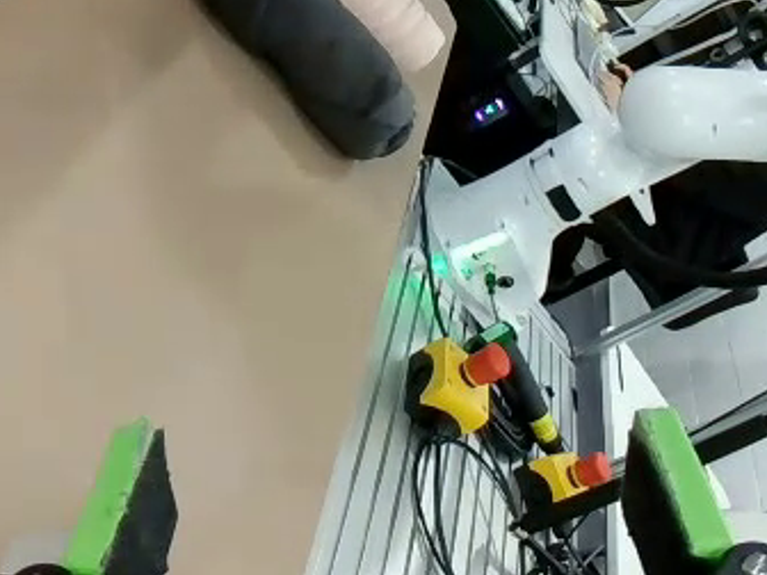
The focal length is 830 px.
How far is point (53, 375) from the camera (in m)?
0.344
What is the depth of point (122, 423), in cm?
36.4
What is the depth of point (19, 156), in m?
0.387
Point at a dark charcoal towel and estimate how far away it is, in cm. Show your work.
Pixel: (268, 1)
Endpoints: (277, 72), (346, 8)
Size in pixels = √((346 - 277)² + (72 - 8)²) = 94 px
True size ≈ 7.1 cm
Depth = focal length × true size / size in pixels = 830 × 7.1 / 94 = 62.7 cm
